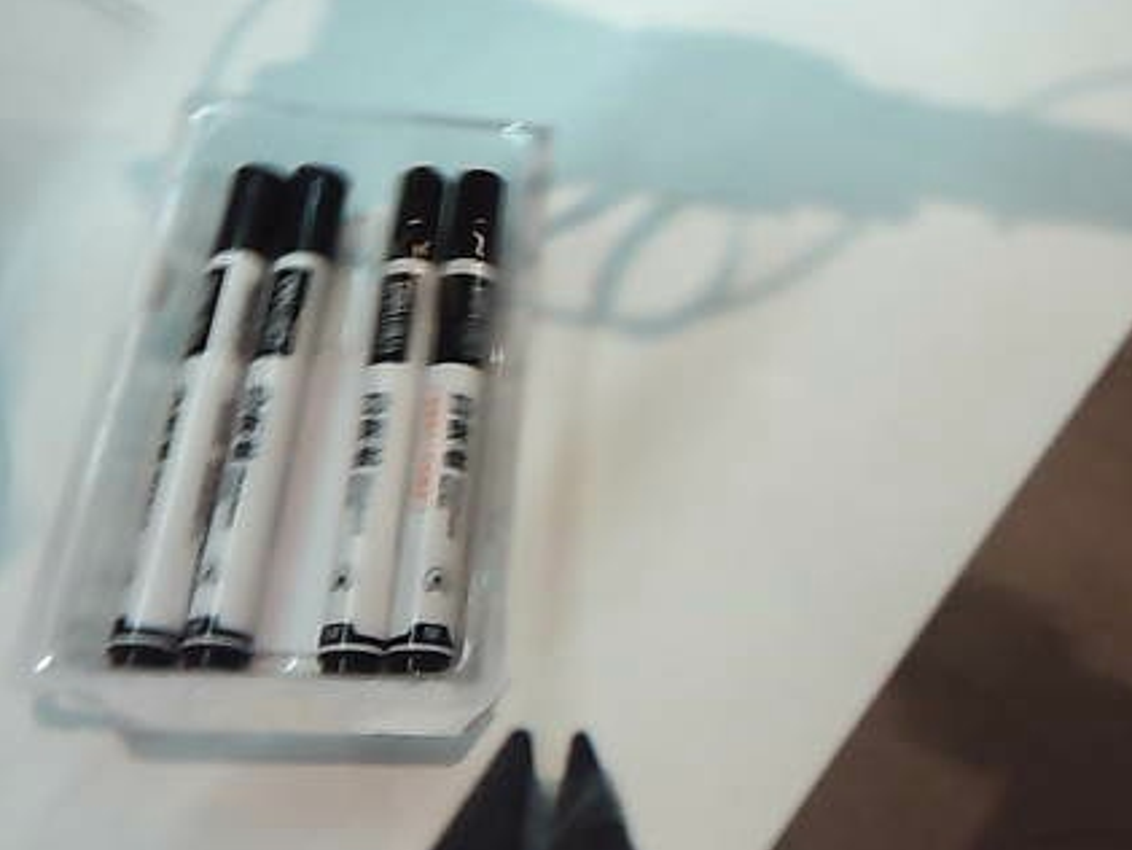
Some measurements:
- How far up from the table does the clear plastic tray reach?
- Its top is 33 millimeters up.
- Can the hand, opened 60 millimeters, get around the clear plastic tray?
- No.
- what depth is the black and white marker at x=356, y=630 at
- About 289 millimeters from the camera.
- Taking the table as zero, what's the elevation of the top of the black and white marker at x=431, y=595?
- It reaches 19 millimeters.
